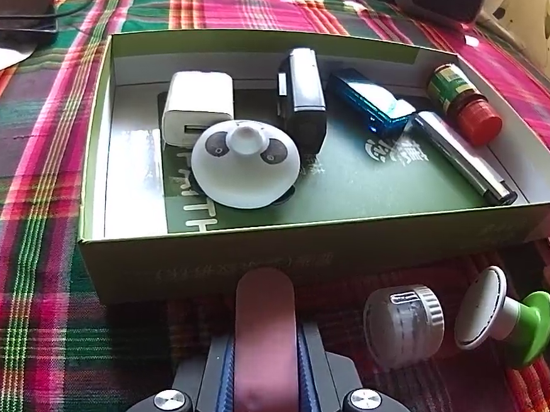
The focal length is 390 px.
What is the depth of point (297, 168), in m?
0.163
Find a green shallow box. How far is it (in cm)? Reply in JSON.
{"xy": [326, 260], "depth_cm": 13.3}
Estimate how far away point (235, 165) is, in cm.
15.5
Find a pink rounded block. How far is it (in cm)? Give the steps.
Pixel: (264, 320)
Edge pixels: (235, 347), (297, 347)
Apparent size = 297 - 235 = 62 px
Real size: about 1.7 cm
Depth = focal length * real size / apparent size = 390 * 1.7 / 62 = 10.7 cm
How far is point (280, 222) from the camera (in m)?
0.161
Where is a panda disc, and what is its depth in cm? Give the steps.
Pixel: (247, 163)
Edge pixels: (190, 160), (299, 168)
Apparent size = sqrt((299 - 190)^2 + (168 - 160)^2) = 109 px
Real size: about 4.6 cm
Depth = focal length * real size / apparent size = 390 * 4.6 / 109 = 16.5 cm
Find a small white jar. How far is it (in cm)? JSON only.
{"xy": [403, 326], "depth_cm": 11.2}
